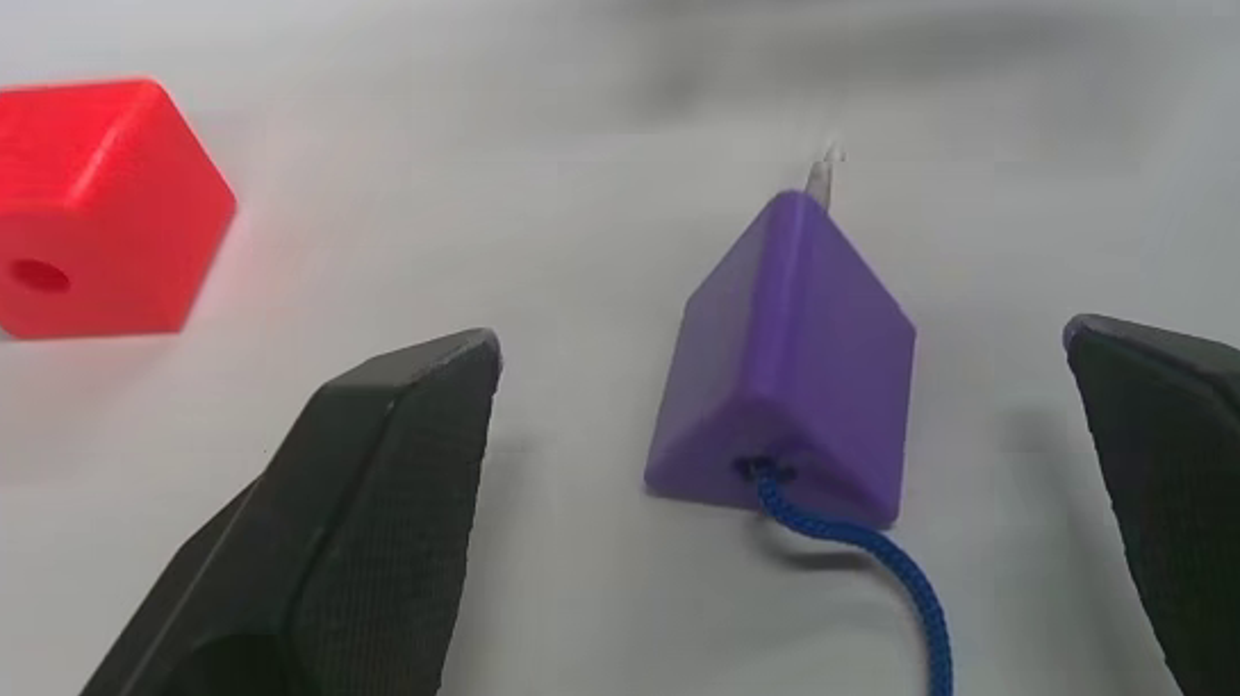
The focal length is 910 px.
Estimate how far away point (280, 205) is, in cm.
15.7
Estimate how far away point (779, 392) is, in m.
0.091
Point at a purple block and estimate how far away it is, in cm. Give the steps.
Position in the image: (797, 349)
Endpoints: (776, 459), (813, 200)
Span in pixels = sqrt((813 - 776)^2 + (459 - 200)^2) = 262 px
Real span: about 2.9 cm
Depth = focal length * real span / span in pixels = 910 * 2.9 / 262 = 10.1 cm
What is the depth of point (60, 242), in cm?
12.4
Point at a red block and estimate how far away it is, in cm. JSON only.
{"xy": [103, 208], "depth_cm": 12.4}
